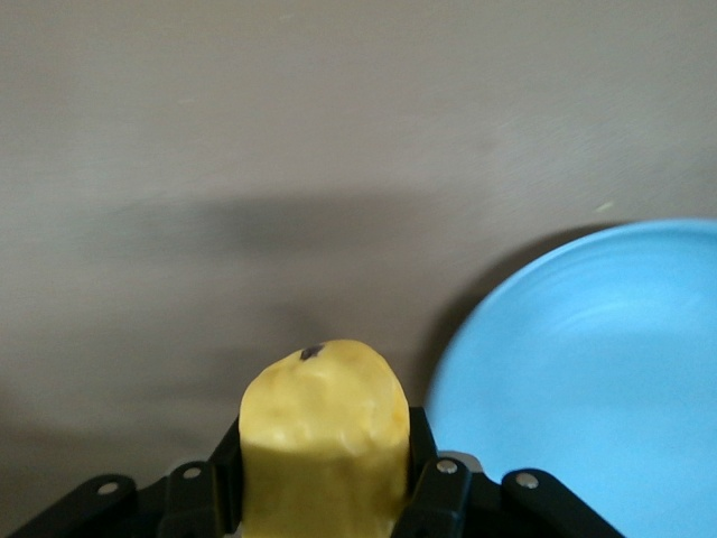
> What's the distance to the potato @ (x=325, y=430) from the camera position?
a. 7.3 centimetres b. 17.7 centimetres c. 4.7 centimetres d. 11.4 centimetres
d.
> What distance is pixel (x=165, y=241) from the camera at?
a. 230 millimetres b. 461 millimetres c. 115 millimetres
a.
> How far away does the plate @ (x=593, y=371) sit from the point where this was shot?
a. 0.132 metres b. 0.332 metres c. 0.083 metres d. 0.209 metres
d.
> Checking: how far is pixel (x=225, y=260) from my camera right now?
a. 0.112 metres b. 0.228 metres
b.
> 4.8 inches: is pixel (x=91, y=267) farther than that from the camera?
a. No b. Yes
b.
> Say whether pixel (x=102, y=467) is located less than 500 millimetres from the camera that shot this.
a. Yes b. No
a.
